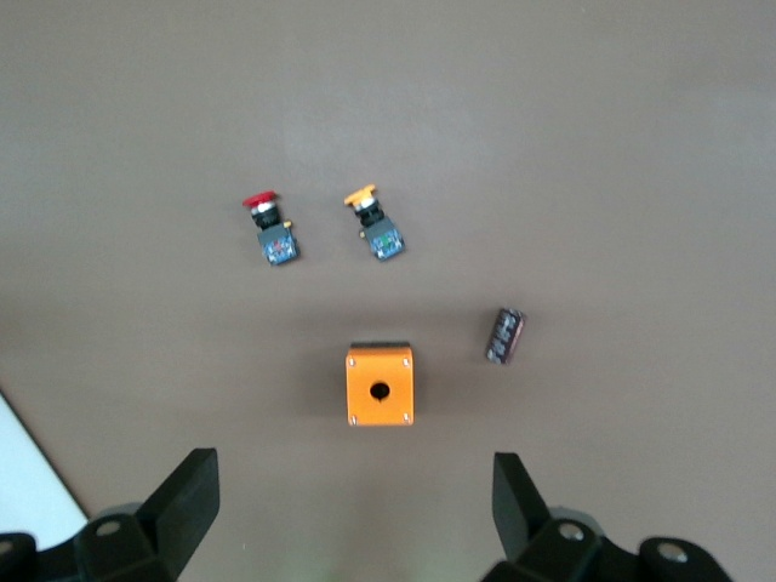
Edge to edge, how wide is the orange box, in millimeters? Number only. 71
